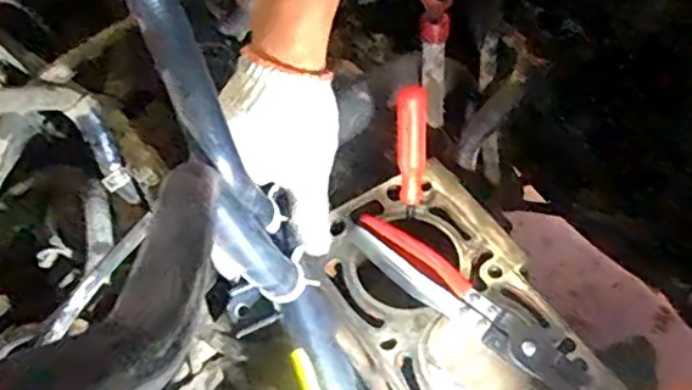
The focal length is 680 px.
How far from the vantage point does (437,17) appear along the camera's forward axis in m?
0.572

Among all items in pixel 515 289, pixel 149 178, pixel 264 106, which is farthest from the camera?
pixel 149 178

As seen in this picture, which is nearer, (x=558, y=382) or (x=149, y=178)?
(x=558, y=382)

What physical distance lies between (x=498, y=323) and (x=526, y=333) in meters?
0.022

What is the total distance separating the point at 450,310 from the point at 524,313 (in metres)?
0.055

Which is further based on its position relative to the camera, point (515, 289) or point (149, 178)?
point (149, 178)

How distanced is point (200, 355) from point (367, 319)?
151mm

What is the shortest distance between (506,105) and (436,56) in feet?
0.245

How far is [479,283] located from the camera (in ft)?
1.718

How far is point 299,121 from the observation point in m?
0.468

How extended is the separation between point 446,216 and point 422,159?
6.1cm

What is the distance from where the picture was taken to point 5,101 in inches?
20.62

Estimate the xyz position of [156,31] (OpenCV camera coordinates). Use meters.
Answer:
(-0.096, -0.085, 0.365)

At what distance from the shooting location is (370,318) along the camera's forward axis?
1.724 feet

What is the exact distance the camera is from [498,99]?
0.584m

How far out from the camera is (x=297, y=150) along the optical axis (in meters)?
0.469

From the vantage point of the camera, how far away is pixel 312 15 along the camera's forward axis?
45.2 cm

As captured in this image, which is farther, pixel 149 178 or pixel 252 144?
pixel 149 178

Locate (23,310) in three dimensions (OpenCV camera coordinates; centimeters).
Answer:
(-28.8, 10.3, 67.3)

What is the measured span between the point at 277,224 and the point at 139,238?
0.156m

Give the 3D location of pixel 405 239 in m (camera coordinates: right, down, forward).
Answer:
(0.047, 0.035, 0.537)

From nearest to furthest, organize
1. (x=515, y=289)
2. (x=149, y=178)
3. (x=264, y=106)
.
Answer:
(x=264, y=106) → (x=515, y=289) → (x=149, y=178)

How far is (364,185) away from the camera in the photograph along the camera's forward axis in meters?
0.629
